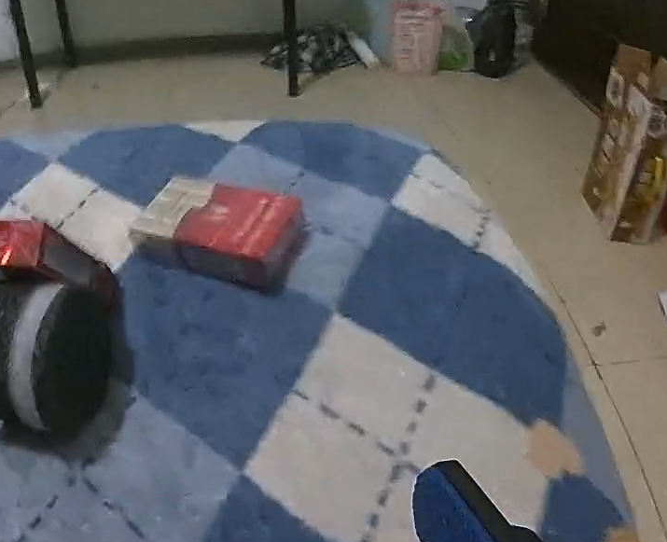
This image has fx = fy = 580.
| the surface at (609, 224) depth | 1.33 meters |
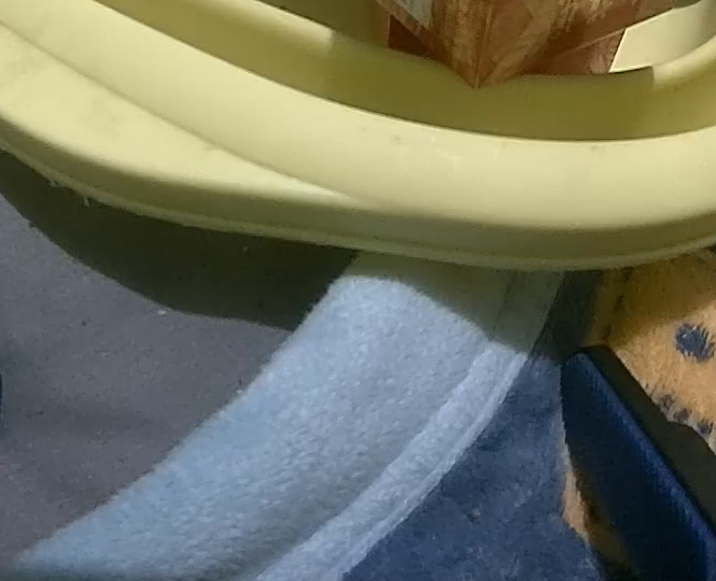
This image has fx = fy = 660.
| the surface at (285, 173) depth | 0.09 meters |
